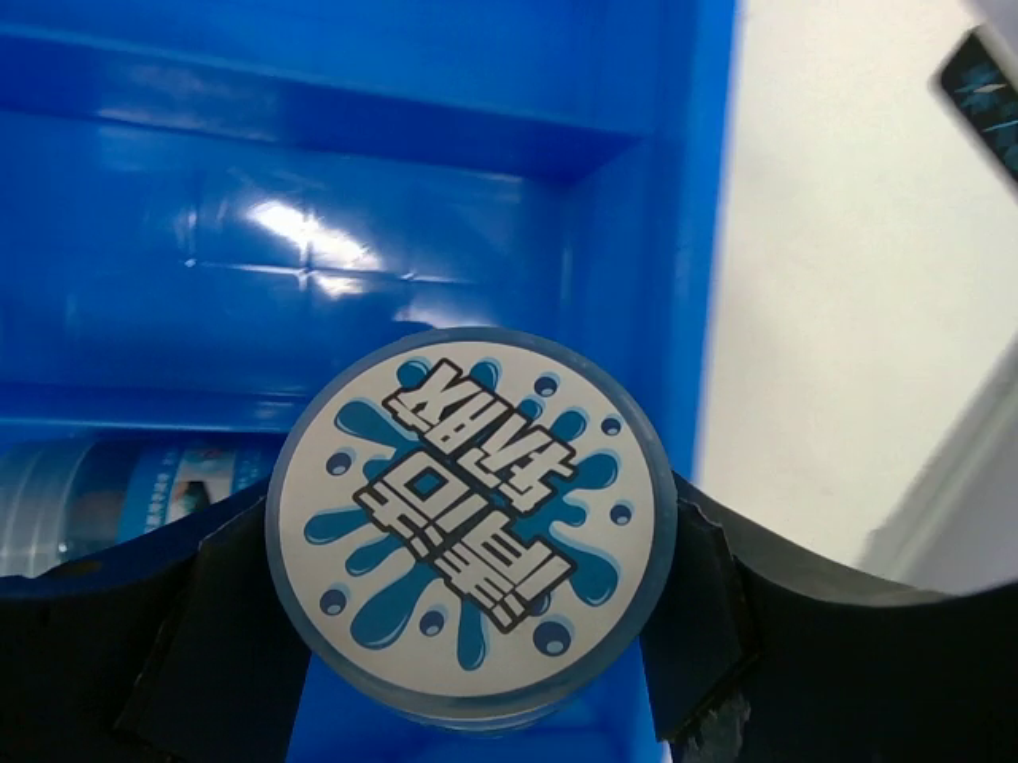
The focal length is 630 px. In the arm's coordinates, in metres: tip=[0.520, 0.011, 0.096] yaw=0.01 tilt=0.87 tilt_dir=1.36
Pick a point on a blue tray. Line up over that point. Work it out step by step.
Blue tray: pixel (256, 189)
Spot straight below the gripper: (483, 460)
Error right in the image ≈ -0.059 m
Error up in the image ≈ 0.076 m
Image right, in the arm's axes = (cos(yaw), sin(yaw)) = (cos(0.01), sin(0.01)) = (1.000, 0.010)
Image up, in the arm's axes = (-sin(yaw), cos(yaw)) = (-0.010, 1.000)
Move = error right × image right + error up × image up = -0.059 × (1.000, 0.010) + 0.076 × (-0.010, 1.000) = (-0.060, 0.075) m
Target = tip + move = (0.520, 0.011) + (-0.060, 0.075) = (0.460, 0.086) m
Distance to move = √((-0.060)² + 0.075²) = 0.096 m
Lined up already (within 0.02 m)? 0.096 ≥ 0.02, so no
